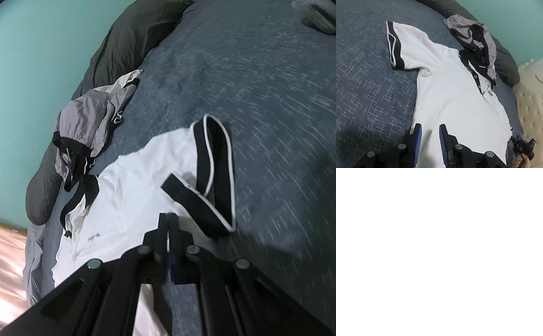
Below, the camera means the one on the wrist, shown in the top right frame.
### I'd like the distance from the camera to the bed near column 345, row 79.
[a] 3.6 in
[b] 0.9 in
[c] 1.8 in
[a]

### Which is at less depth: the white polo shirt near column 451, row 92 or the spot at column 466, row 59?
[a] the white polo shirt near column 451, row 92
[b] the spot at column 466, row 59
[a]

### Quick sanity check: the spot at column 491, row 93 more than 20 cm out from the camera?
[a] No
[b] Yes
[b]

